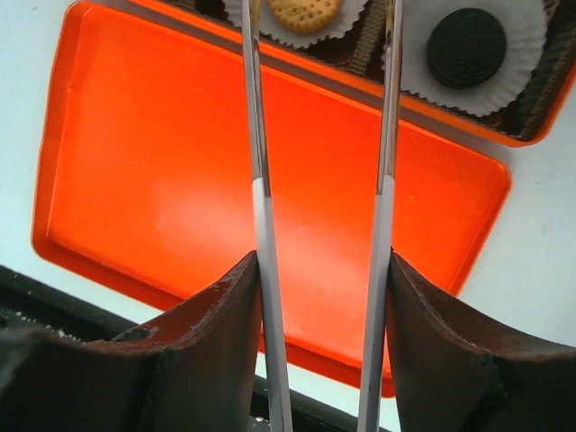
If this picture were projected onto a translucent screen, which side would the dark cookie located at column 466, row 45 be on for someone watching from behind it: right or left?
left
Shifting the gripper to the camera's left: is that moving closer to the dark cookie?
no
